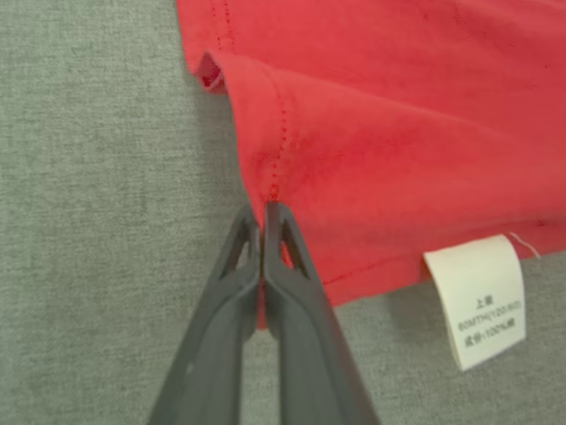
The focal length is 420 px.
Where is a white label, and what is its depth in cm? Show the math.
Location: (478, 298)
Endpoints: (467, 243), (499, 354)
Apparent size = √((499 - 467)² + (354 - 243)²) = 116 px
Actual size ≈ 3.1 cm
Distance = focal length · actual size / apparent size = 420 · 3.1 / 116 = 11.2 cm
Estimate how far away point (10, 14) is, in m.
0.134
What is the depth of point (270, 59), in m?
0.144
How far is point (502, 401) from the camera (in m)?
0.130
